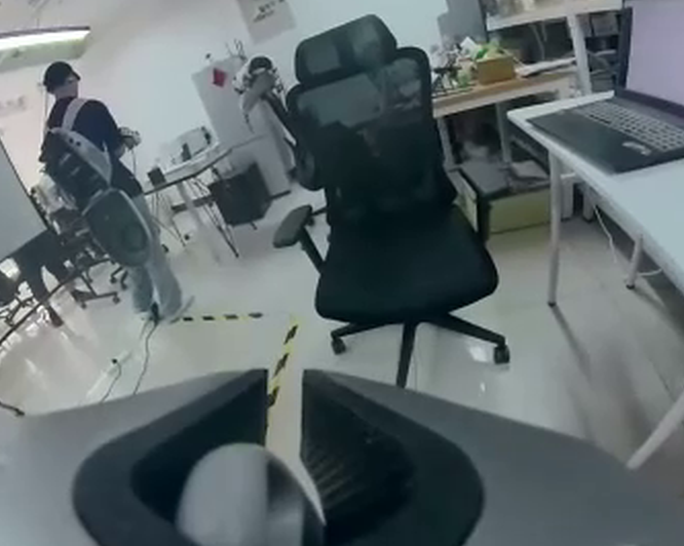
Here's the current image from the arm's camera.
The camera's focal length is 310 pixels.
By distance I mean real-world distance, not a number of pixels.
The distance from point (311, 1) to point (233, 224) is 7.8 ft.
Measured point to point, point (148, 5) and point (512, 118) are 13.5 ft apart.
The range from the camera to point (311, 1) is 7.5 ft.
